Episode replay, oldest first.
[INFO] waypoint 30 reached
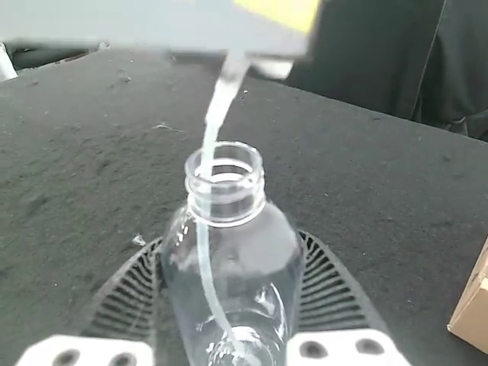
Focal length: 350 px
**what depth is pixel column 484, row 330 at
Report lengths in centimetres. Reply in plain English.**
Roughly 21.1 cm from the viewpoint.

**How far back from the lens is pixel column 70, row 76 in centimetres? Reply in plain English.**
It's 62.6 cm away.

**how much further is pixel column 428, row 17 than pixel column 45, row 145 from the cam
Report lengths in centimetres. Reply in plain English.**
Roughly 20.3 cm farther from the camera.

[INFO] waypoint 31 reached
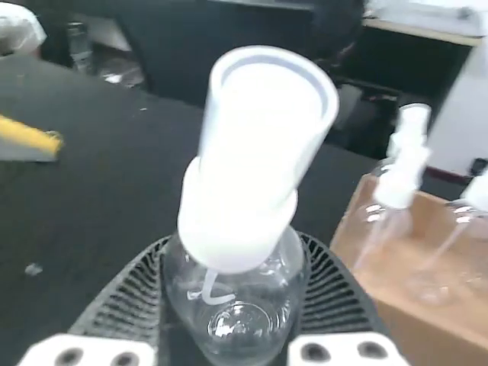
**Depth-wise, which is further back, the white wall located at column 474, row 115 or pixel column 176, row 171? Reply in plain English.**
The white wall located at column 474, row 115 sits farther back.

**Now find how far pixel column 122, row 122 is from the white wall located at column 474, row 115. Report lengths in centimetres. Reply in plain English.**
I'd say 178.2 cm.

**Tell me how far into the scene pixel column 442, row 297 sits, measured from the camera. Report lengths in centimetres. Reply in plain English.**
Roughly 31.2 cm.

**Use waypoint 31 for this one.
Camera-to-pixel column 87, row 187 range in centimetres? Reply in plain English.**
Pixel column 87, row 187 sits about 39.6 cm away.

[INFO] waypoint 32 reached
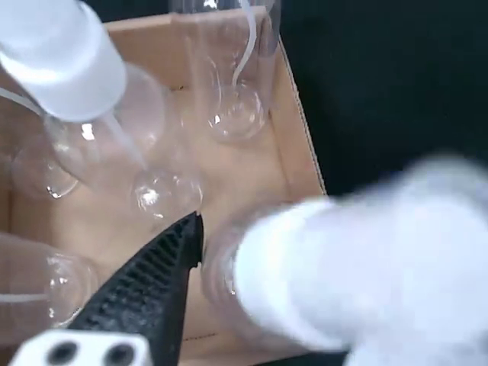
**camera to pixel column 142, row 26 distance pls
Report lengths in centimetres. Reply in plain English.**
It's 15.7 cm away.

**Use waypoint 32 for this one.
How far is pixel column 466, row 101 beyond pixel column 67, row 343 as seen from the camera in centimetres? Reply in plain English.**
Pixel column 466, row 101 is farther by 12.7 cm.

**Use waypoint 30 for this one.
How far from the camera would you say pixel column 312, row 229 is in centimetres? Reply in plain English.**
The camera is 30.6 cm from pixel column 312, row 229.

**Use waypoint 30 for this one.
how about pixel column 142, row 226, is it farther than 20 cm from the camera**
yes

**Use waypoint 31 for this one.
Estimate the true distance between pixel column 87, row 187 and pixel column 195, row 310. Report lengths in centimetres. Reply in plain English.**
Somewhere around 32.9 cm.

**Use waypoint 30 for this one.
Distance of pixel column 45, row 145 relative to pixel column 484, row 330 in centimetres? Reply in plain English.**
About 47.9 cm, straight-line.

